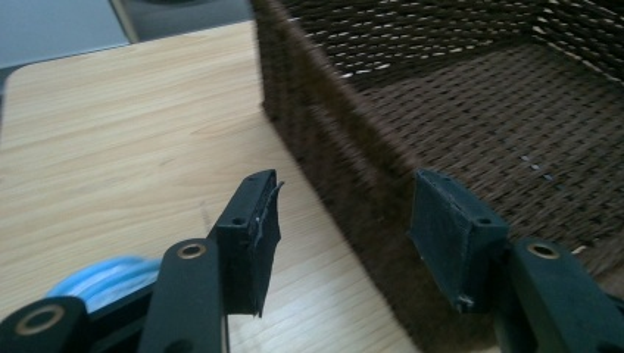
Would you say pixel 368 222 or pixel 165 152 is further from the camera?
pixel 165 152

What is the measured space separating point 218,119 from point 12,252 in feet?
0.609

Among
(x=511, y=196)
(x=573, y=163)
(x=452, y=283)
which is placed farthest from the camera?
(x=573, y=163)

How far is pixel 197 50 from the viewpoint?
0.386 metres

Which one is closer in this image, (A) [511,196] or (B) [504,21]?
(A) [511,196]

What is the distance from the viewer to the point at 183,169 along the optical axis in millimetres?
276

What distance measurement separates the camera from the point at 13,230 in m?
0.236

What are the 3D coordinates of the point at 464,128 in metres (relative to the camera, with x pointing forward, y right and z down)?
(0.306, 0.146, -0.046)

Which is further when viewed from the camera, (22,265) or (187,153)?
(187,153)

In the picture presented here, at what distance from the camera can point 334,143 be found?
20.1 cm

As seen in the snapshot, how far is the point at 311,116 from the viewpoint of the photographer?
21.9cm

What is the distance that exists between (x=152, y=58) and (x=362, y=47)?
0.806 feet

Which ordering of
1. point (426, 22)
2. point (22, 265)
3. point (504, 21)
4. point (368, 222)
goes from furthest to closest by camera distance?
point (504, 21) > point (426, 22) > point (22, 265) > point (368, 222)

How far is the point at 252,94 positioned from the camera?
1.112 ft

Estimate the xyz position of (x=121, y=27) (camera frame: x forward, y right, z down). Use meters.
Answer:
(1.269, -0.765, -0.600)

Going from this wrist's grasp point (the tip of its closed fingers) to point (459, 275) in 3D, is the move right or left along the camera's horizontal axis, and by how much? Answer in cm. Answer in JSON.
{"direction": "right", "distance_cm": 2.5}

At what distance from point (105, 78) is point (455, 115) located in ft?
1.226

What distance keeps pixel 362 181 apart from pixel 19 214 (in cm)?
26.3

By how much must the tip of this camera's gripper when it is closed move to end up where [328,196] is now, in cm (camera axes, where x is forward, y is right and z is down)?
(12.9, 0.3, 0.7)

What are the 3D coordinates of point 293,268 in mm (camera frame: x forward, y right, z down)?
(226, -13, 65)

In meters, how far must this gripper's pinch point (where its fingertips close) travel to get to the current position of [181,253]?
0.060

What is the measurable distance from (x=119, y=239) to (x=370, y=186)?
18.8cm

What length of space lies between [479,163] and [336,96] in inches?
6.84

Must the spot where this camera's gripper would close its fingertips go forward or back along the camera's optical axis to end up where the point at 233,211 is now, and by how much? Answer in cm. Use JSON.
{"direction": "back", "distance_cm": 3.6}

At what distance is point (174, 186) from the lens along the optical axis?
0.869 feet

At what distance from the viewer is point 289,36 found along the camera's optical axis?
19.9cm

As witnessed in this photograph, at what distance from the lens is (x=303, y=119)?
0.233m
